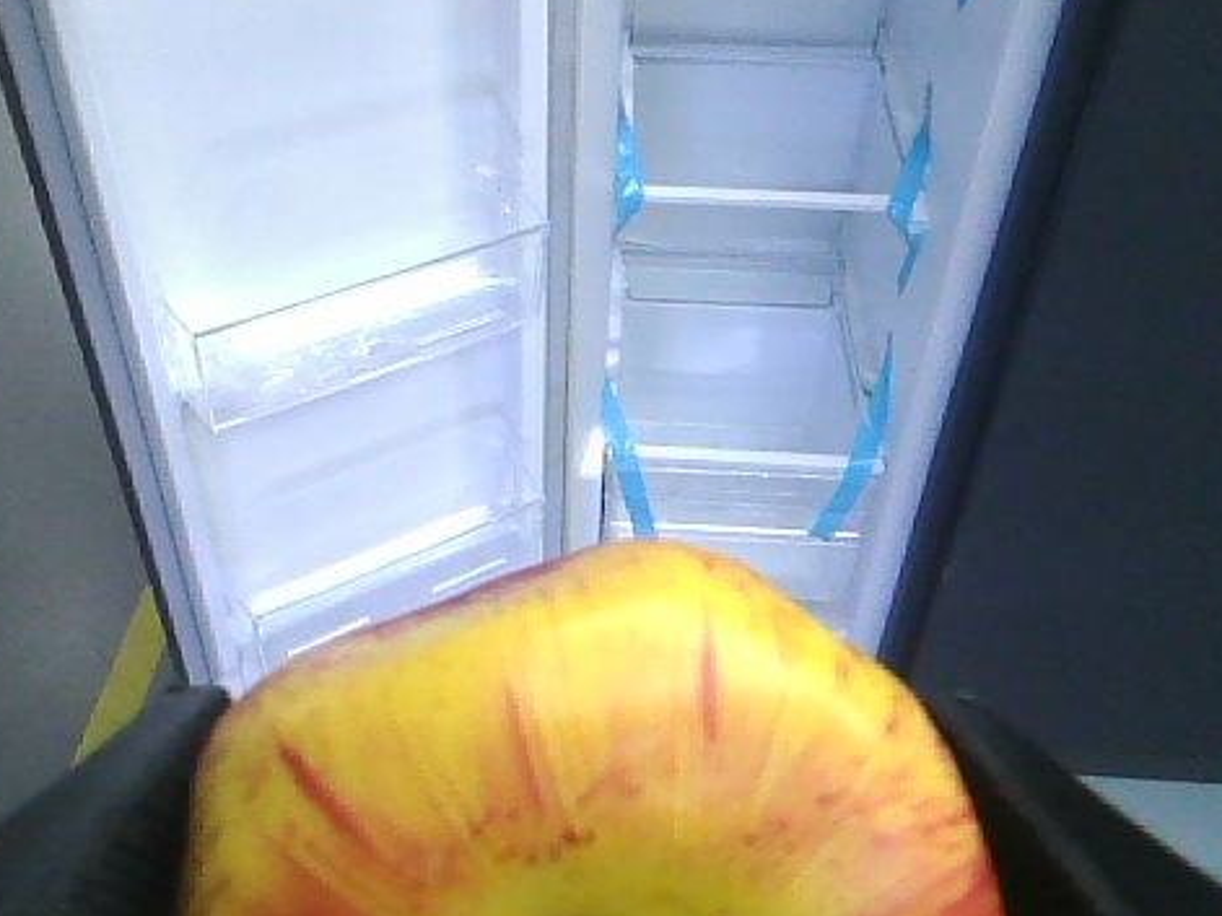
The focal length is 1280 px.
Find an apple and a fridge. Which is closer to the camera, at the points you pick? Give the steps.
Apple: at (587, 844), depth ≈ 9.0 cm
Fridge: at (507, 227), depth ≈ 96.8 cm
Comparison: 9.0 < 96.8
Answer: apple
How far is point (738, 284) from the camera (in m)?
1.619
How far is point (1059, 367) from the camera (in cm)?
109.9
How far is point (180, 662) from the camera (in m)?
1.087
